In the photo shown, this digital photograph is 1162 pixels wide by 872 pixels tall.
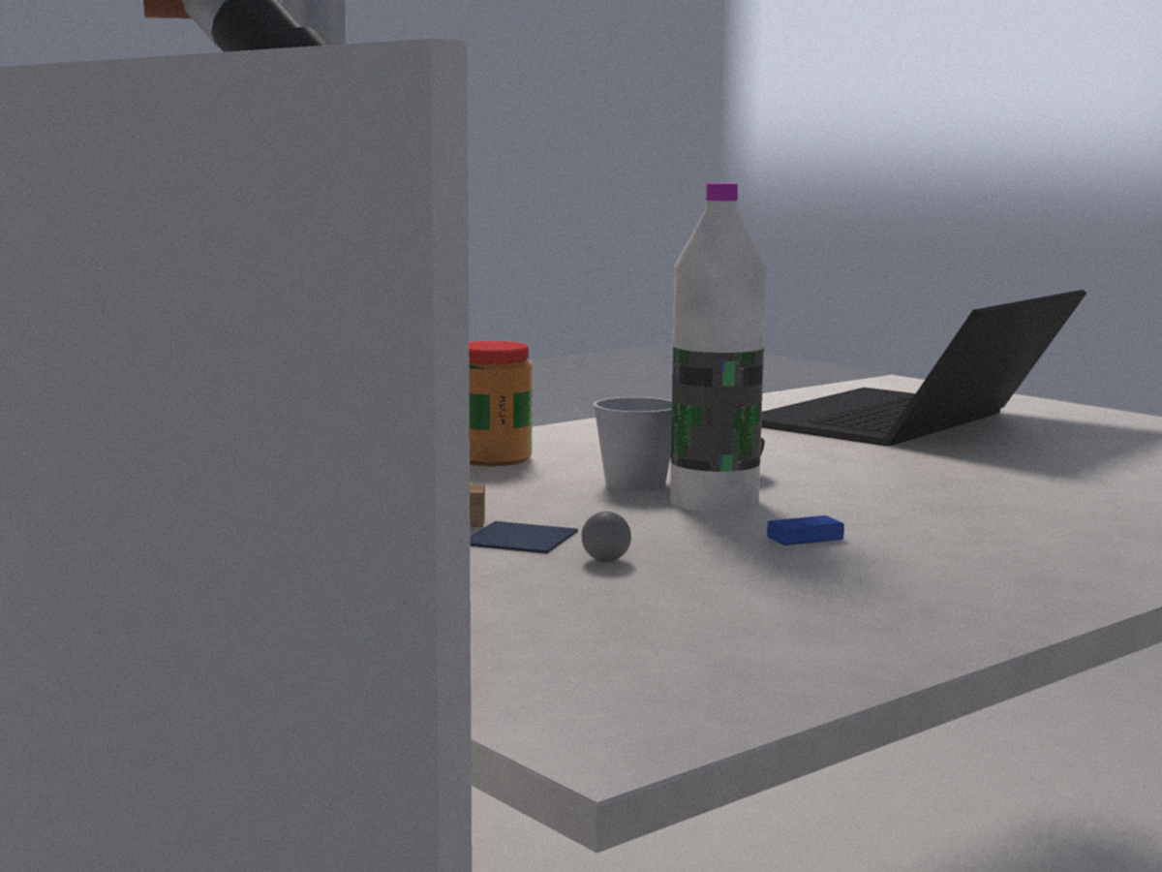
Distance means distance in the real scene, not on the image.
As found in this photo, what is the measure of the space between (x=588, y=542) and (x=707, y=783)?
1.415 feet

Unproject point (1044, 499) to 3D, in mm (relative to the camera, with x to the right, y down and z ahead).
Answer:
(465, 64, 1585)

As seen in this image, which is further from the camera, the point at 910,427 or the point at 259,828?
the point at 910,427

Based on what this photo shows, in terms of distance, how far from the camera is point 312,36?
1.12 metres

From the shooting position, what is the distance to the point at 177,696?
1.00 m

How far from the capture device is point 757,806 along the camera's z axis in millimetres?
2487

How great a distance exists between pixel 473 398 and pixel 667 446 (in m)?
0.23

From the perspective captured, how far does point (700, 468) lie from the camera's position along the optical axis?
1.52 m

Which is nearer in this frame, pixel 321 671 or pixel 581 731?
pixel 321 671

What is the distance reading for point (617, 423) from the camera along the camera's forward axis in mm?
1587

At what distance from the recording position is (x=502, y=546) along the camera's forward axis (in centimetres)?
138.1

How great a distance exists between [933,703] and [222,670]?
1.520 feet

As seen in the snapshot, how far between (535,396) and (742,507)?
4.74 metres

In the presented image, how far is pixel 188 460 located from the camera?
3.113ft

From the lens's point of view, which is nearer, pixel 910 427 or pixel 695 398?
pixel 695 398

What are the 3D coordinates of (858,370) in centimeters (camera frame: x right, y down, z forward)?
(122.7, -28.9, 699.0)

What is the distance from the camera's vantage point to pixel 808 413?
1.99 m
